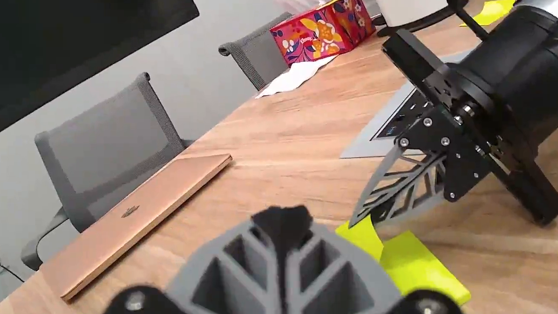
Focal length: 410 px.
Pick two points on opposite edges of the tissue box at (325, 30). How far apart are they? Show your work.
Physical size ~ 25.1 cm
Edge pixels: (279, 52), (367, 12)
Apparent size = sqrt((367 - 279)**2 + (52 - 12)**2) = 97 px
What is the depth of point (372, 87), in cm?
64.2
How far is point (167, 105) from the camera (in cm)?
265.7
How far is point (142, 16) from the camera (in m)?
0.39
